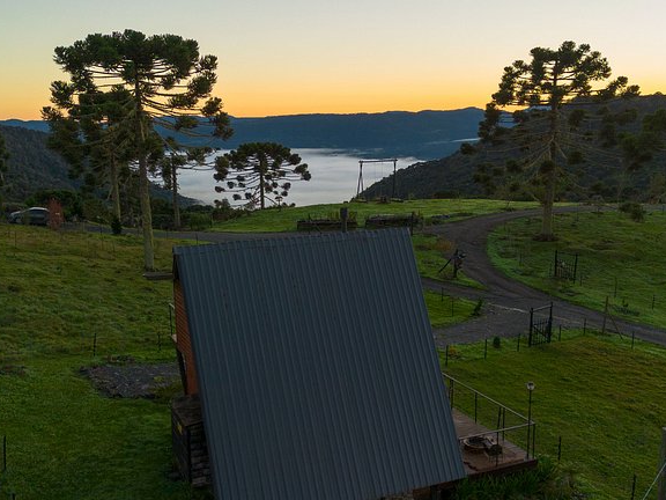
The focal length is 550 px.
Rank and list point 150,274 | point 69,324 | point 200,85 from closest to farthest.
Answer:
point 150,274
point 69,324
point 200,85

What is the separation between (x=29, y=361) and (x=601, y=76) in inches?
1885

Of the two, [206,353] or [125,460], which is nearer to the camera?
[206,353]

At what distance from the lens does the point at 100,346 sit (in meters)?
24.2

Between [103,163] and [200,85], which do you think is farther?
[103,163]

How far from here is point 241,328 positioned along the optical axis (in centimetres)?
1267

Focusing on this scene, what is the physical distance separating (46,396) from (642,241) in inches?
2101

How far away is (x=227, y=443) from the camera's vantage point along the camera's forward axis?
11.5m

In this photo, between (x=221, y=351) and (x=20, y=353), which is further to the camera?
(x=20, y=353)

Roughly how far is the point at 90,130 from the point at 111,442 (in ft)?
83.7

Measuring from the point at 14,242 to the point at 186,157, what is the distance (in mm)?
14258

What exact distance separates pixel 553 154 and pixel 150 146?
115 feet

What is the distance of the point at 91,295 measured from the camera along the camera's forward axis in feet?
98.4

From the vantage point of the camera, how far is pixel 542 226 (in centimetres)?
5363

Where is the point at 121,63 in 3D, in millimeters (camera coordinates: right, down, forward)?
(-12484, -11050, 32791)

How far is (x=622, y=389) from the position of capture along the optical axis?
23.6 meters

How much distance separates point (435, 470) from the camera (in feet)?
41.1

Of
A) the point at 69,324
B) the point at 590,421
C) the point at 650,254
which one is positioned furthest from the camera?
the point at 650,254

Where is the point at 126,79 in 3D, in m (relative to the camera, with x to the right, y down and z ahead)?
(-12.48, -10.31, 33.51)

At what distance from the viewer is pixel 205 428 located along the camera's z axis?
11576 mm

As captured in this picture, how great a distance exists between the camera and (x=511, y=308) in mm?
34913

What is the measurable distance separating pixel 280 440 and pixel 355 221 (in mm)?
44933

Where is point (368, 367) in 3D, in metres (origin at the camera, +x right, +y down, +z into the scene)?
(0.84, 2.79, 13.10)
